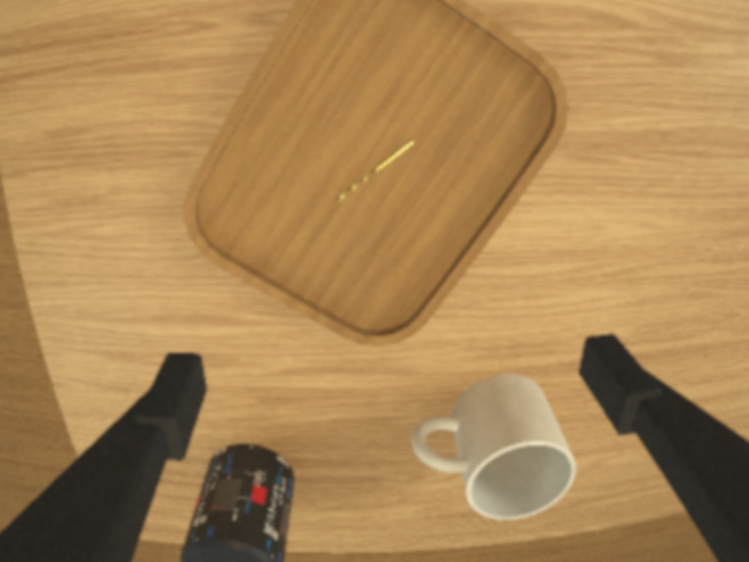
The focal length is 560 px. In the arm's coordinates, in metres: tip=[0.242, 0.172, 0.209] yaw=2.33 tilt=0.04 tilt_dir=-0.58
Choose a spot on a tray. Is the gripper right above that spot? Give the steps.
Tray: pixel (345, 115)
Spot straight below the gripper: (367, 130)
Gap right in the picture ≈ -0.014 m
Gap up in the picture ≈ 0.010 m
Picture right, in the arm's axes = (cos(yaw), sin(yaw)) = (cos(2.33), sin(2.33)) = (-0.688, 0.725)
Picture up, in the arm's axes = (-sin(yaw), cos(yaw)) = (-0.725, -0.688)
Move = gap right × picture right + gap up × picture up = -0.014 × (-0.688, 0.725) + 0.010 × (-0.725, -0.688) = (0.002, -0.017) m
Target = tip + move = (0.242, 0.172) + (0.002, -0.017) = (0.244, 0.155) m
Length of the move = √(0.002² + (-0.017)²) = 0.017 m
Lined up (within 0.02 m)? 0.017 < 0.02, so yes
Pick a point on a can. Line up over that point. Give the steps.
Can: pixel (240, 523)
Spot straight below the gripper: (367, 130)
Gap right in the picture ≈ -0.090 m
Gap up in the picture ≈ -0.248 m
Picture right, in the arm's axes = (cos(yaw), sin(yaw)) = (cos(2.33), sin(2.33)) = (-0.688, 0.725)
Picture up, in the arm's axes = (-sin(yaw), cos(yaw)) = (-0.725, -0.688)
Move = gap right × picture right + gap up × picture up = -0.090 × (-0.688, 0.725) + (-0.248) × (-0.725, -0.688) = (0.242, 0.105) m
Target = tip + move = (0.242, 0.172) + (0.242, 0.105) = (0.484, 0.277) m
Length of the move = √(0.242² + 0.105²) = 0.264 m
Already lined up (within 0.02 m)? 0.264 ≥ 0.02, so no
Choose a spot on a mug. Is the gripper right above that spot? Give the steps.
Mug: pixel (494, 430)
Spot straight below the gripper: (367, 130)
Gap right in the picture ≈ 0.082 m
Gap up in the picture ≈ -0.190 m
Picture right, in the arm's axes = (cos(yaw), sin(yaw)) = (cos(2.33), sin(2.33)) = (-0.688, 0.725)
Picture up, in the arm's axes = (-sin(yaw), cos(yaw)) = (-0.725, -0.688)
Move = gap right × picture right + gap up × picture up = 0.082 × (-0.688, 0.725) + (-0.190) × (-0.725, -0.688) = (0.081, 0.190) m
Target = tip + move = (0.242, 0.172) + (0.081, 0.190) = (0.323, 0.362) m
Length of the move = √(0.081² + 0.190²) = 0.207 m
Lined up (within 0.02 m)? 0.207 ≥ 0.02, so no
